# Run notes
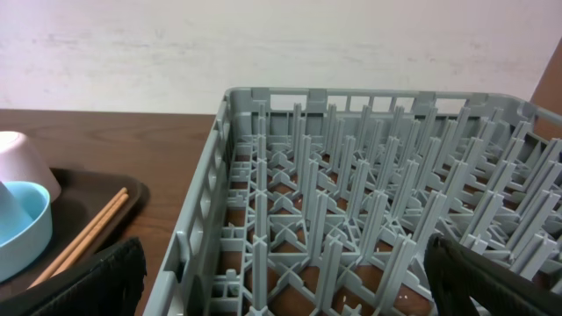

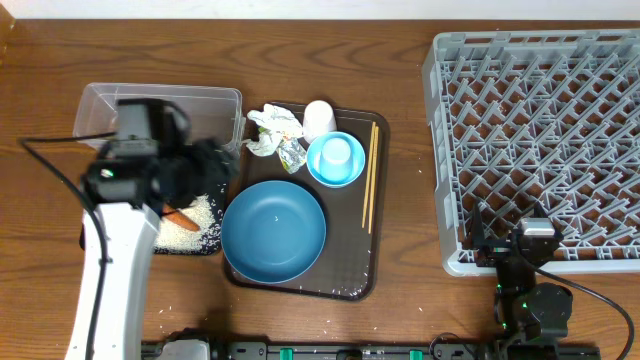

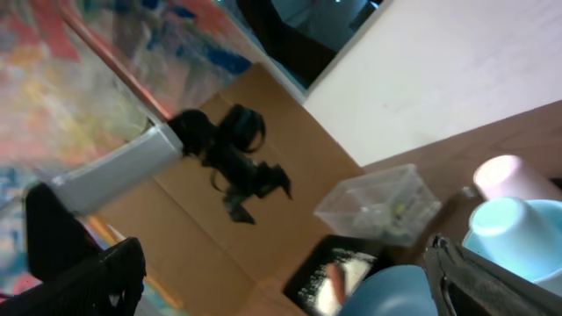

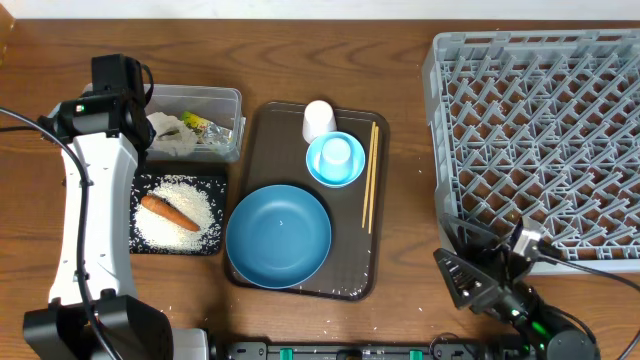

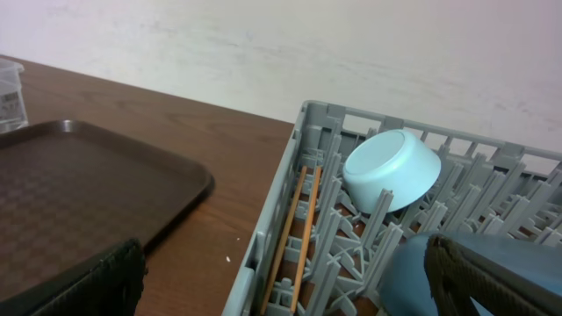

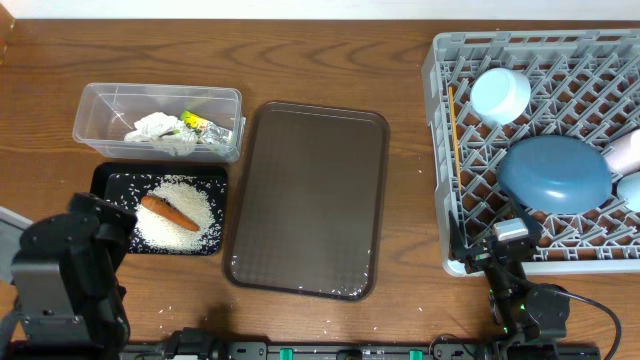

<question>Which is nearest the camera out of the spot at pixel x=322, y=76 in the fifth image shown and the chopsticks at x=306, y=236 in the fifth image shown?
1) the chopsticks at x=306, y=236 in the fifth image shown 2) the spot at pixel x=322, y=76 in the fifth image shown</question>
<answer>1</answer>
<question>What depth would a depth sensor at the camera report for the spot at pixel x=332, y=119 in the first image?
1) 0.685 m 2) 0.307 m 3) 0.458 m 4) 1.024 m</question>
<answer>3</answer>
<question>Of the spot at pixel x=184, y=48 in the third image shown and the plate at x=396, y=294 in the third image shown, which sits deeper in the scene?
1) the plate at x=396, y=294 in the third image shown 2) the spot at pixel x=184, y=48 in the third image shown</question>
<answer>2</answer>
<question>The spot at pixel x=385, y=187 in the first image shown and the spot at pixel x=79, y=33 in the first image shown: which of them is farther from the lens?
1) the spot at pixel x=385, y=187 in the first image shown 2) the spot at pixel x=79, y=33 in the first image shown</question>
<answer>2</answer>
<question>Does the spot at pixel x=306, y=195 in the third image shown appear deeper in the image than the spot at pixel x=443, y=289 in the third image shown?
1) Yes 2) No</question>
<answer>1</answer>
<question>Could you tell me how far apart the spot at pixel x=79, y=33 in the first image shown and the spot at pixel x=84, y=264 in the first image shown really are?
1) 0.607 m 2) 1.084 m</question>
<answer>1</answer>
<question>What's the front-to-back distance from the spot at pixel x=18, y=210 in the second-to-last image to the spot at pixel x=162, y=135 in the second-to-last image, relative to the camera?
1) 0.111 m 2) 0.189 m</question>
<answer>2</answer>
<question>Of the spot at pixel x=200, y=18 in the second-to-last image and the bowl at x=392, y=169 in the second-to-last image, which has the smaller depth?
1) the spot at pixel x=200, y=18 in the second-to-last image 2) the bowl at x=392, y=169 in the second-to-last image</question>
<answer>2</answer>
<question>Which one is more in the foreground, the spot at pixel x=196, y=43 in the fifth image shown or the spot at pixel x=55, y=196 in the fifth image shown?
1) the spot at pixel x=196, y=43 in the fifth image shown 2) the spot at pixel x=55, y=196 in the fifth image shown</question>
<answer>2</answer>
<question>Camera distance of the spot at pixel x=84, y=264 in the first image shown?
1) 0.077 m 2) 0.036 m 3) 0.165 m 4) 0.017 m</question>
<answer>1</answer>
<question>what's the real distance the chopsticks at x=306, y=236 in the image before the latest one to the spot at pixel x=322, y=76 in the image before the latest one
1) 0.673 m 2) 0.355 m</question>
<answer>2</answer>
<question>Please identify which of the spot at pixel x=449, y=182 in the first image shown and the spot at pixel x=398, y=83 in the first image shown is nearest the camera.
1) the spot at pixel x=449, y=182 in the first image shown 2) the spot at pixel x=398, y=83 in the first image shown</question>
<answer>1</answer>
